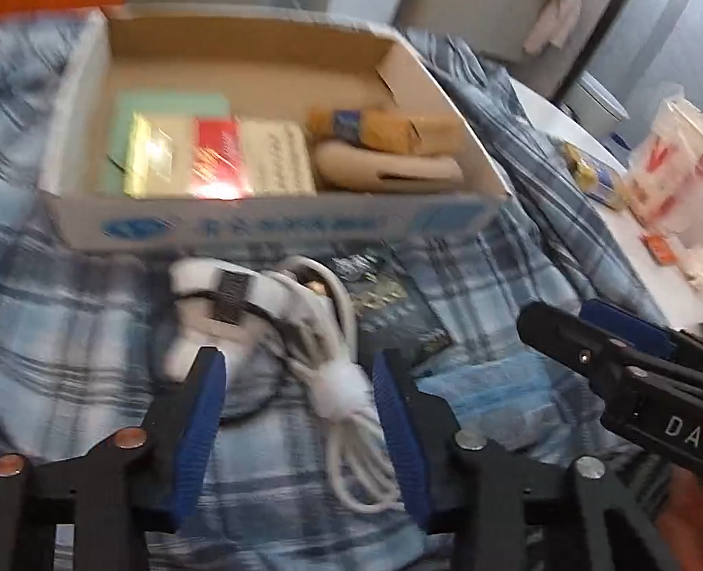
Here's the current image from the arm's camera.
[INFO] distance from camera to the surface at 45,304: 14.4 centimetres.
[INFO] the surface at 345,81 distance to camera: 31.0 centimetres.
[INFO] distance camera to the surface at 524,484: 7.1 centimetres.
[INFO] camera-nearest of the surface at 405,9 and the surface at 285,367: The surface at 285,367.
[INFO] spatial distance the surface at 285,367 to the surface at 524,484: 11.7 centimetres.
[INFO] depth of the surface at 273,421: 15.8 centimetres.
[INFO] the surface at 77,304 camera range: 15.0 centimetres.
